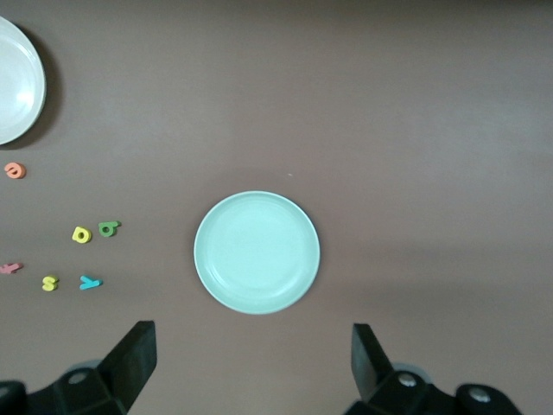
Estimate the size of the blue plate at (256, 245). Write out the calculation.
Real size ≈ 19.7 cm
Edge pixels: (194, 252), (319, 252)
Apparent size = 319 - 194 = 125 px
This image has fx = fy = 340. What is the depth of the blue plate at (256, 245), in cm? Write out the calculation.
Distance from the camera = focal length * real size / apparent size = 340 * 19.7 / 125 = 53.6 cm
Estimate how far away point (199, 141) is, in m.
0.54
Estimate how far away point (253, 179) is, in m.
0.54
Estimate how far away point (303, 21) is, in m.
0.51
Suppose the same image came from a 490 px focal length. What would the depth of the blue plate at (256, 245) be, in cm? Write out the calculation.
Distance from the camera = focal length * real size / apparent size = 490 * 19.7 / 125 = 77.2 cm
